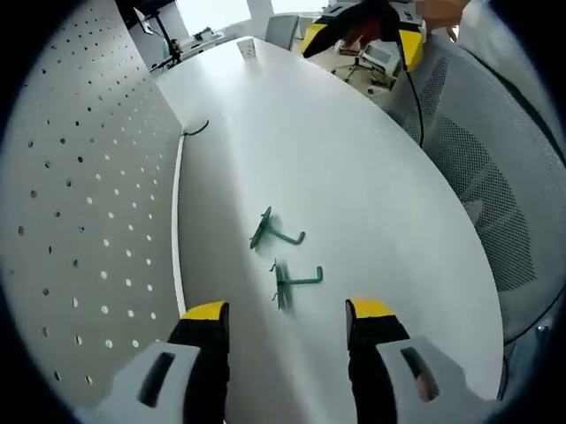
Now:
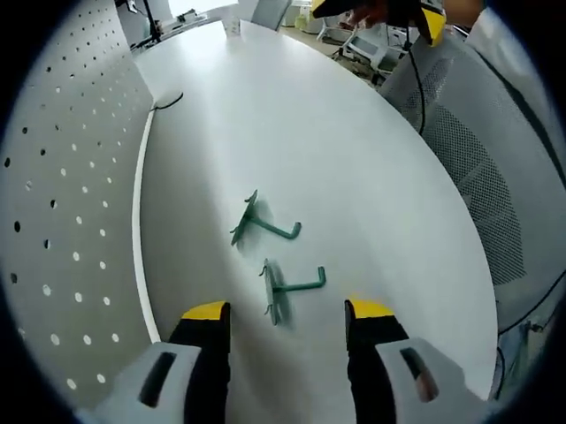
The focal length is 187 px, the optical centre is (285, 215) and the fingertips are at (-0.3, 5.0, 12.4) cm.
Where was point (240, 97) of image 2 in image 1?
[258, 122]
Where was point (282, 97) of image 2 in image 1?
[294, 121]
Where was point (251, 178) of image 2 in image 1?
[268, 193]
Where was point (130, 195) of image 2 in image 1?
[168, 214]
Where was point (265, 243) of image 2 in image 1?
[276, 247]
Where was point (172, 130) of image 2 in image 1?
[202, 155]
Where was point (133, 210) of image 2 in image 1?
[172, 231]
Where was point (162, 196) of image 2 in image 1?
[195, 214]
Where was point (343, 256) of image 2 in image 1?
[344, 258]
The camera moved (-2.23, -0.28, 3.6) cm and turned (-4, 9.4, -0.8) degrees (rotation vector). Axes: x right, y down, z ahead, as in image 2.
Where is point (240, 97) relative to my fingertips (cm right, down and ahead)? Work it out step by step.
Same point in image 1: (258, 122)
Lens distortion: too large to triangulate
Estimated depth ≈ 21.3 cm
Right of the camera ≈ -6.1 cm
Down from the camera ≈ -16.1 cm
Offset = (right, down, depth) − fingertips = (-6.1, -16.1, 21.3) − (-0.3, 5.0, 12.4) = (-5.8, -21.1, 8.9) cm
Between the fingers? no
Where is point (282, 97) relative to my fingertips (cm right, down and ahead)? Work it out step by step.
Same point in image 1: (294, 121)
Lens distortion: too large to triangulate
Estimated depth ≈ 21.0 cm
Right of the camera ≈ -0.4 cm
Down from the camera ≈ -15.5 cm
Offset = (right, down, depth) − fingertips = (-0.4, -15.5, 21.0) − (-0.3, 5.0, 12.4) = (-0.1, -20.5, 8.6) cm
Between the fingers? no
